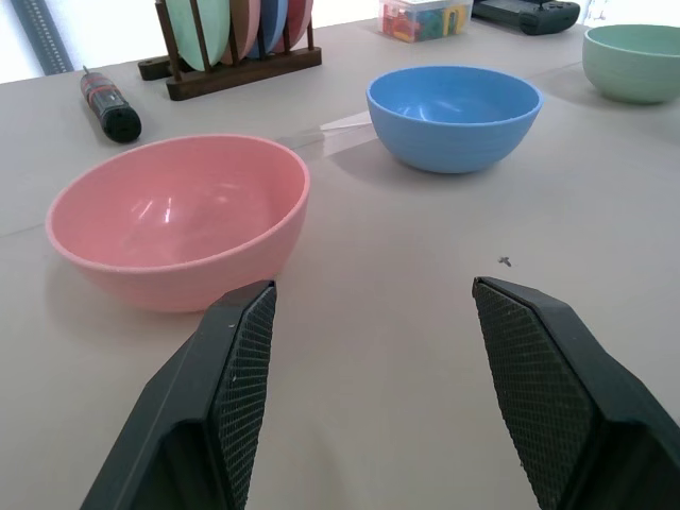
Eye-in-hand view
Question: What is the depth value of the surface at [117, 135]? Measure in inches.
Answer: Around 15.7 inches.

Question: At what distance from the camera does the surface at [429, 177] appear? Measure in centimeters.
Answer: Around 33.2 centimeters.

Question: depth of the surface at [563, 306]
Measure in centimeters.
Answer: Close to 7.8 centimeters.

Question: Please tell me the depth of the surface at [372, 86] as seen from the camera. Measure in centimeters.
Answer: 34.6 centimeters from the camera.

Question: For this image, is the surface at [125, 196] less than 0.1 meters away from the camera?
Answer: No.

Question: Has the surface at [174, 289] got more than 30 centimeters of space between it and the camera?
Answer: No.

